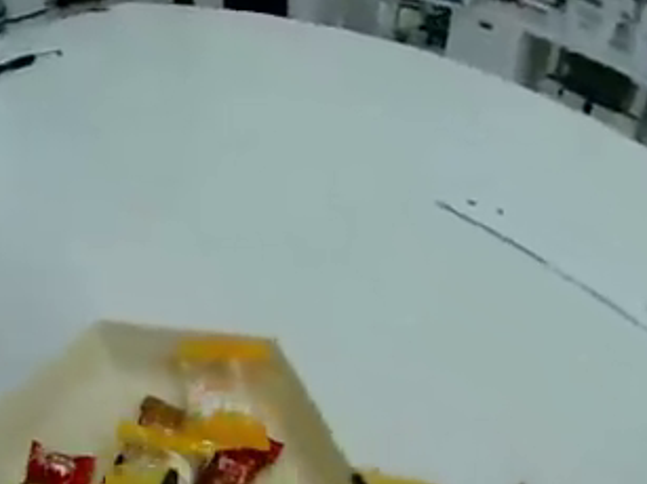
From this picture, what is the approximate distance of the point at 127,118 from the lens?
56.4cm

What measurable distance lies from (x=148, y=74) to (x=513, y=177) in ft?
2.058

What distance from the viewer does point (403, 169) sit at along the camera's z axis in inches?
19.57

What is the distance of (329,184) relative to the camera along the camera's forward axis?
45.7 centimetres

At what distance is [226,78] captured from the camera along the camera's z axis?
2.303 ft

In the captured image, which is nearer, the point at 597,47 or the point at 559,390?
the point at 559,390

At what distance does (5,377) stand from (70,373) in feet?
0.222

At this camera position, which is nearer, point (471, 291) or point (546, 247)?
point (471, 291)

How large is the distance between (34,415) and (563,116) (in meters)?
0.913

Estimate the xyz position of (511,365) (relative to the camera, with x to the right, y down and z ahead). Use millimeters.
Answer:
(139, 86, 295)

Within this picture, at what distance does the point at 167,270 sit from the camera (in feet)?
1.106

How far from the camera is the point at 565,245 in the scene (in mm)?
419

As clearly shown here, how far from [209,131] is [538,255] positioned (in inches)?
16.00

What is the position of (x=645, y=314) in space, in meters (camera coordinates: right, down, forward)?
(0.323, 0.062, 0.350)

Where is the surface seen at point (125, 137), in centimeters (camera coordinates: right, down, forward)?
(-24.8, -13.8, 51.6)

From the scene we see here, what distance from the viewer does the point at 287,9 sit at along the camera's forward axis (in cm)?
260.5

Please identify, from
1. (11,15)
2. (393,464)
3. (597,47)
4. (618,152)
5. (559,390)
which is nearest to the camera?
(393,464)

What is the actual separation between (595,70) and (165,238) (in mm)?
3141

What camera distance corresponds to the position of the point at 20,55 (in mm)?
926

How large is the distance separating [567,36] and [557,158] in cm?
171.7

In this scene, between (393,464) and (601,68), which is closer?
(393,464)

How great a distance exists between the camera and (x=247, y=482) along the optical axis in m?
0.202

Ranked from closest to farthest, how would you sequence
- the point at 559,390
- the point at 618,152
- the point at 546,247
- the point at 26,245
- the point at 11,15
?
the point at 559,390
the point at 26,245
the point at 546,247
the point at 618,152
the point at 11,15
